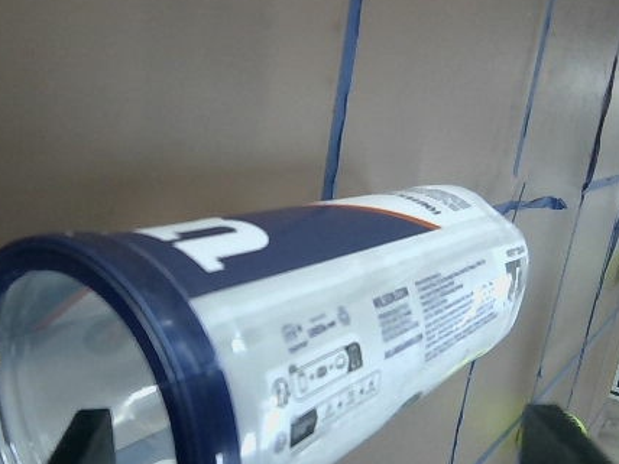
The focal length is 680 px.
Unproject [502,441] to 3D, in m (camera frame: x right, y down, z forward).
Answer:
(0.184, 0.200, 0.652)

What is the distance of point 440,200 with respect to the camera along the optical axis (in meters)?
0.251

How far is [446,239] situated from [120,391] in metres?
0.113

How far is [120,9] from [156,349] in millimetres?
97

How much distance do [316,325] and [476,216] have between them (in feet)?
0.404

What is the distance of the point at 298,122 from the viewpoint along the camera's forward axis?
249 millimetres

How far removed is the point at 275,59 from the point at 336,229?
2.90 inches

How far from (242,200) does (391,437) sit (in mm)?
231

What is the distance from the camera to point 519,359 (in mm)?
626

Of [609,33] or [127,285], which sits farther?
[609,33]

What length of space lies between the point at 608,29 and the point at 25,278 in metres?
0.567

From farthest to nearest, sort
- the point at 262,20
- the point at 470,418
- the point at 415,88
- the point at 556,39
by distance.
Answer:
1. the point at 470,418
2. the point at 556,39
3. the point at 415,88
4. the point at 262,20

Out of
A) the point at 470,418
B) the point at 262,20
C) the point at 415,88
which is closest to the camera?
the point at 262,20

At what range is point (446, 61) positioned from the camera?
0.340 metres

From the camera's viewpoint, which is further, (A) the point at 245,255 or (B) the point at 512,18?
(B) the point at 512,18

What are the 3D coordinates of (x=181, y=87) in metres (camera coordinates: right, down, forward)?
(-0.037, -0.042, 0.196)

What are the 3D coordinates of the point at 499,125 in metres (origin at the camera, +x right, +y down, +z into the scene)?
(0.117, -0.066, 0.427)

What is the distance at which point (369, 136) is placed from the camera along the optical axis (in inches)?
11.61

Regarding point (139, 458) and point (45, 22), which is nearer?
point (45, 22)

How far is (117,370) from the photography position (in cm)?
19.4

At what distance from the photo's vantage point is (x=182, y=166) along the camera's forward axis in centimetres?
20.5

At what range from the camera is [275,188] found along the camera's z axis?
0.810ft

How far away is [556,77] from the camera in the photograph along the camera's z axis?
19.58 inches
